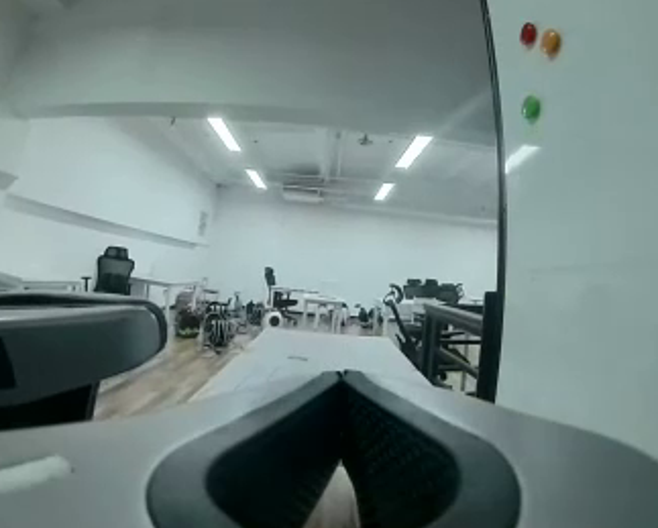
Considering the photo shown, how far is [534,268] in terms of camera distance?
0.997 feet

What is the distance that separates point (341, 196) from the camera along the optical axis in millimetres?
5653

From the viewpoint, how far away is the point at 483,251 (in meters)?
5.735

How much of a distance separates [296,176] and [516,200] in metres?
5.524

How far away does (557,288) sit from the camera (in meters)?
0.263

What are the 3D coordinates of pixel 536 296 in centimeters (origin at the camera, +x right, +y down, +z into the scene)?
(22.8, 4.2, 29.9)

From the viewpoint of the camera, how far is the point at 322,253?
5782 millimetres

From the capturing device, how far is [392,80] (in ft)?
5.658

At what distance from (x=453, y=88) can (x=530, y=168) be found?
1865mm

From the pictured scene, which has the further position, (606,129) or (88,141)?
(88,141)

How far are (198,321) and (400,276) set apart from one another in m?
3.611

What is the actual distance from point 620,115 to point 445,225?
589.7 cm

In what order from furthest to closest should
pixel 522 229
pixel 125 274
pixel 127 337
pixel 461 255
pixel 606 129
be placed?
pixel 461 255 → pixel 125 274 → pixel 522 229 → pixel 606 129 → pixel 127 337

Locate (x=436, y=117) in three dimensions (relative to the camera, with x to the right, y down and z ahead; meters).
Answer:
(0.696, -0.941, 1.764)

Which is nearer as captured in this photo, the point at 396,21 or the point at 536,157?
the point at 536,157

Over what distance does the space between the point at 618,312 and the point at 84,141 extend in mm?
4595

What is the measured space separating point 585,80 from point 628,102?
0.063m

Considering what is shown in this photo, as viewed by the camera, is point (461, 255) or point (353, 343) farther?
point (461, 255)

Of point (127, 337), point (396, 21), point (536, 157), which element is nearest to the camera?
point (127, 337)

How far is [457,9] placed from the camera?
1652mm

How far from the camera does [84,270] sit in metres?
3.546

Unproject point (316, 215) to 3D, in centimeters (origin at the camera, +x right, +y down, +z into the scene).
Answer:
(-23.7, -91.9, 573.9)

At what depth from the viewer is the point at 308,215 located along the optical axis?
5.746 meters
